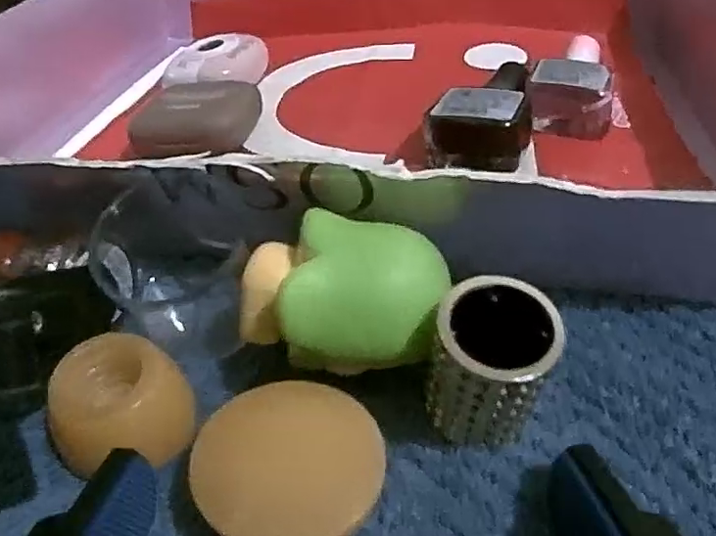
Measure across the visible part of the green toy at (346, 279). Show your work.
Physical size ≈ 3.3 cm
Opposite edges: (327, 369), (360, 221)
Size in the image = √((360 − 327)² + (369 − 221)²) = 152 px
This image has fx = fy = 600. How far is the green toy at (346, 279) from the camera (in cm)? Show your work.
Distance from the camera = focal length × physical size ÷ size in the image = 600 × 3.3 ÷ 152 = 13.0 cm
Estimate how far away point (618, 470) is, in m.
0.117
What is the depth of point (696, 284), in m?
0.142
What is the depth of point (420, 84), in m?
0.268
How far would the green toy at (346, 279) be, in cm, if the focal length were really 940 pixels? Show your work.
Distance from the camera = focal length × physical size ÷ size in the image = 940 × 3.3 ÷ 152 = 20.4 cm
